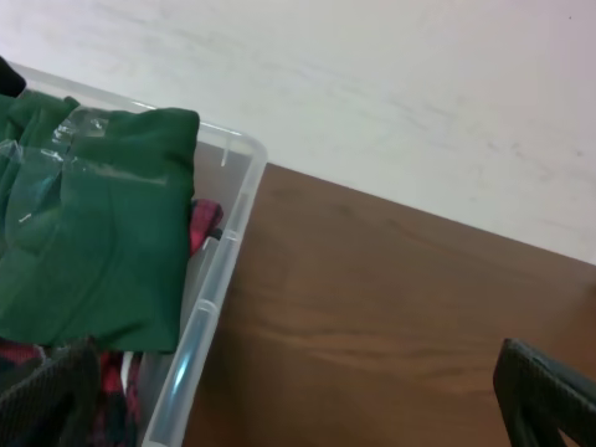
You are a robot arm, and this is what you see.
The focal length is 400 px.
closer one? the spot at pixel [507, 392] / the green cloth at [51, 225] The spot at pixel [507, 392].
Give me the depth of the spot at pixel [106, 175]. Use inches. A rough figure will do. 8 inches.
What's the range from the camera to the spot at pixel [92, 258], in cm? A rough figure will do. 15 centimeters.
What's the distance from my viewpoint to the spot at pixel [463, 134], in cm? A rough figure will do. 56 centimeters.
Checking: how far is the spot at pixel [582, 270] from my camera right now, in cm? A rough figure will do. 63 centimeters.
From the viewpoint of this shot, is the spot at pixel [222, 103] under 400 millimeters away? No.
